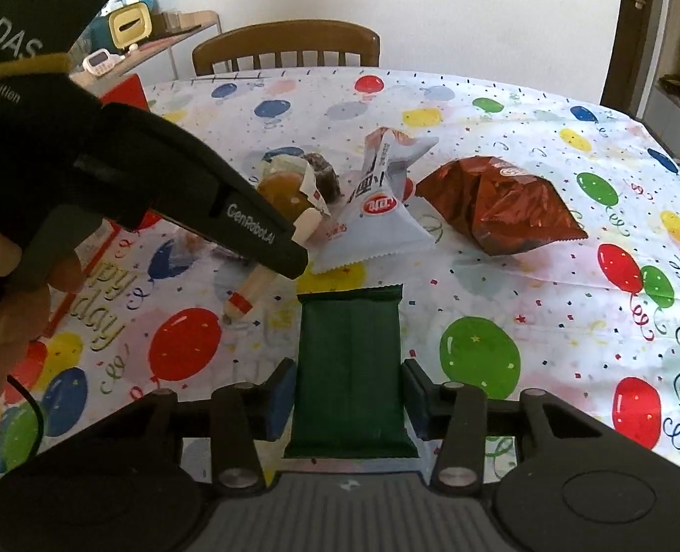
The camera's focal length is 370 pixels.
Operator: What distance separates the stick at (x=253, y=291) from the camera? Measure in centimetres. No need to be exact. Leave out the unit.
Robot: 19
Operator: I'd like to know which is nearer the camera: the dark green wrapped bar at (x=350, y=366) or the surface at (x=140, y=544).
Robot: surface at (x=140, y=544)
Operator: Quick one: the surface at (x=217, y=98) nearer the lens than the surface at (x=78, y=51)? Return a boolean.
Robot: True
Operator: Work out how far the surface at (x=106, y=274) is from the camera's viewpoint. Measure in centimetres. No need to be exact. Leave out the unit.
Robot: 24
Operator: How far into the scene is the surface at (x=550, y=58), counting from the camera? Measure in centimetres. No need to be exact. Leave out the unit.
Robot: 86
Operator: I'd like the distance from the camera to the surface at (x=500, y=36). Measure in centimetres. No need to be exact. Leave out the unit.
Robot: 86
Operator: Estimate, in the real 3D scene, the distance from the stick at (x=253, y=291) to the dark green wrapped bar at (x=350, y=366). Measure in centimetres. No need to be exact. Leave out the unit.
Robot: 8
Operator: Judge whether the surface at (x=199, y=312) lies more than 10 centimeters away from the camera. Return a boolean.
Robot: True
